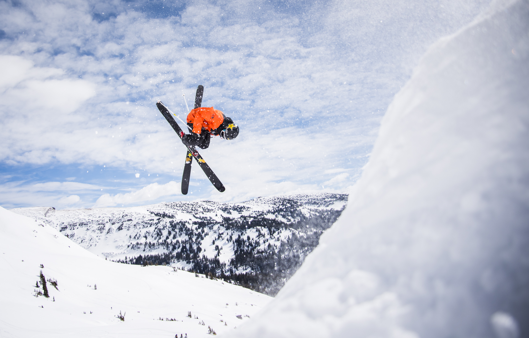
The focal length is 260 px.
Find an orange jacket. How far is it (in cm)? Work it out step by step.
Pixel: (205, 119)
Opposite edges: (186, 120), (224, 117)
Apparent span = sqrt((224 - 186)^2 + (120 - 117)^2) = 38 px
Physical span ≈ 52.8 cm
Distance = focal length * physical span / apparent span = 260 * 52.8 / 38 = 361.3 cm
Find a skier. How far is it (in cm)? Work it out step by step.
Pixel: (208, 127)
Opposite edges: (180, 132), (236, 124)
Apparent span = sqrt((236 - 180)^2 + (132 - 124)^2) = 57 px
Physical span ≈ 81.6 cm
Distance = focal length * physical span / apparent span = 260 * 81.6 / 57 = 372.2 cm
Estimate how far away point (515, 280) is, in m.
1.131
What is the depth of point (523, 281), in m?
1.124
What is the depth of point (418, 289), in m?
1.199
